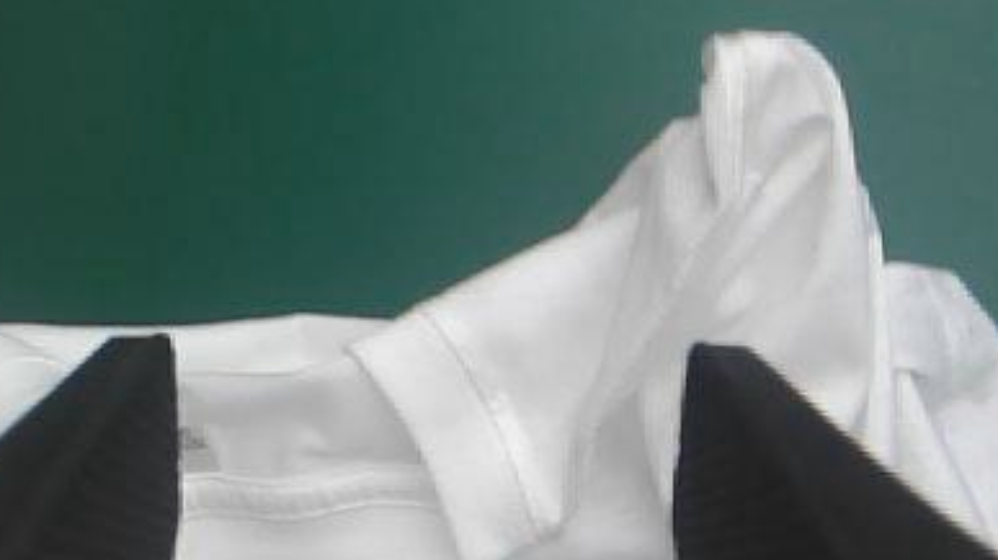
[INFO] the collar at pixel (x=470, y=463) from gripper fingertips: 20 centimetres
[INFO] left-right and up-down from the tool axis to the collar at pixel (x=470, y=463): 1 centimetre right and 12 centimetres down
